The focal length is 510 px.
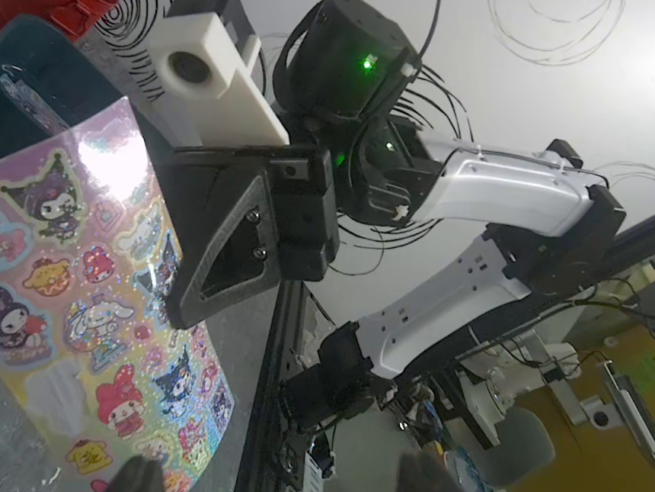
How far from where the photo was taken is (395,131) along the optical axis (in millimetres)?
390

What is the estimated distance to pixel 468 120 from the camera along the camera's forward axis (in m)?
0.852

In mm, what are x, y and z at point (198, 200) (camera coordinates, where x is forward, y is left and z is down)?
(247, 65, -22)

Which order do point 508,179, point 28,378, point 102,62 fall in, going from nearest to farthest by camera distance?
point 28,378, point 508,179, point 102,62

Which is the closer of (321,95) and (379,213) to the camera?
(321,95)

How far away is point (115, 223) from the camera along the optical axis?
7.36 inches

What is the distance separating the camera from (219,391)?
265 mm

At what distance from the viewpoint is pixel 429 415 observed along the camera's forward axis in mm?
1175

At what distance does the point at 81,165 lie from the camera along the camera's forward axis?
17.2 centimetres

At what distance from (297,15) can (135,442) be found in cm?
70.9

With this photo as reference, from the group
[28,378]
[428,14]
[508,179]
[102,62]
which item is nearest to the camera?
[28,378]

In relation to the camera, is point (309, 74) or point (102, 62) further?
point (102, 62)

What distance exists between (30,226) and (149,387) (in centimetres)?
8.2

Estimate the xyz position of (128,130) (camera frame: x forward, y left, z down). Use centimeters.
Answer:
(18.5, 7.6, -4.1)

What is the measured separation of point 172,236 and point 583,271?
1.477 ft

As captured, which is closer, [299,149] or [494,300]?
[299,149]

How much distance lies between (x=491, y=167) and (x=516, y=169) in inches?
1.11

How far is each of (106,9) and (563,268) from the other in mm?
560

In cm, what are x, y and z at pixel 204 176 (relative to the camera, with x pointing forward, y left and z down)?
(25.5, 6.4, -3.4)

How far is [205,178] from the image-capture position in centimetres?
25.5

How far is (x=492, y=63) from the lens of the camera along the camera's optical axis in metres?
0.811

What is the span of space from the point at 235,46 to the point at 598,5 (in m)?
0.743

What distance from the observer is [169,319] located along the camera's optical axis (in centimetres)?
22.0
